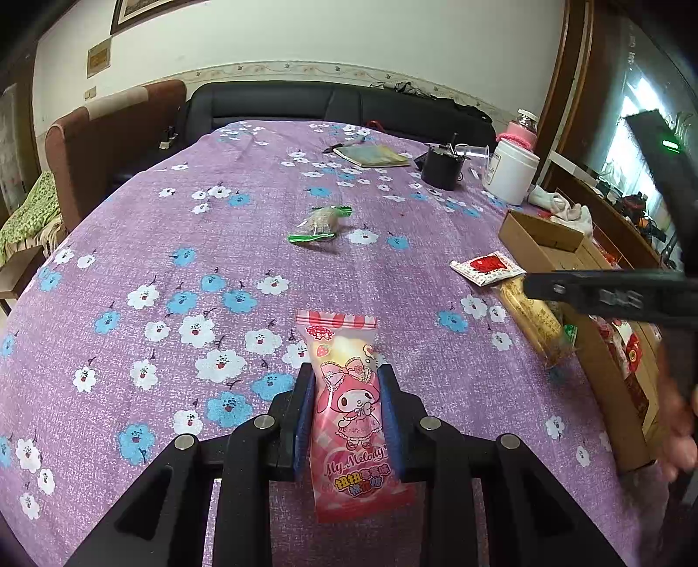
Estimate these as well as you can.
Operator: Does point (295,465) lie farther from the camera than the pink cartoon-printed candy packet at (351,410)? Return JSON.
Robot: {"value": false}
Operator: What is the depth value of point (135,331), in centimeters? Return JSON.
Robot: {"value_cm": 13.0}
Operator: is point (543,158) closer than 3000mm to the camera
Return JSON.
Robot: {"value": true}
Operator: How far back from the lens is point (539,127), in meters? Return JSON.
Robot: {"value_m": 1.033}
